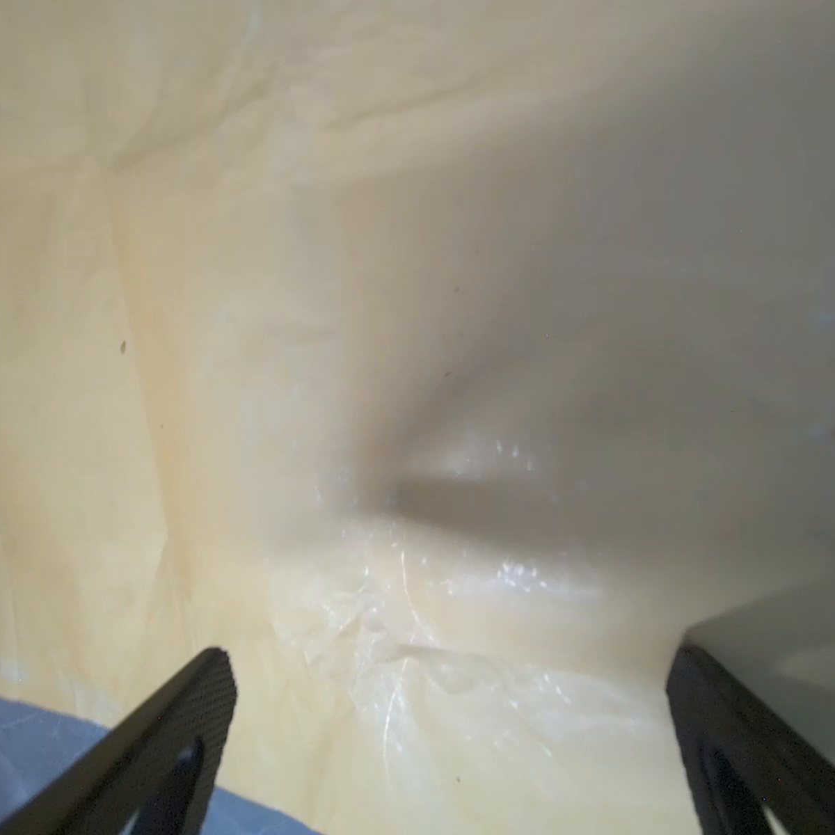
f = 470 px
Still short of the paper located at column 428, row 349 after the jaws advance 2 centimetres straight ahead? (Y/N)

Y

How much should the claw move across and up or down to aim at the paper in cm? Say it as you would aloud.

left by zero centimetres and up by five centimetres

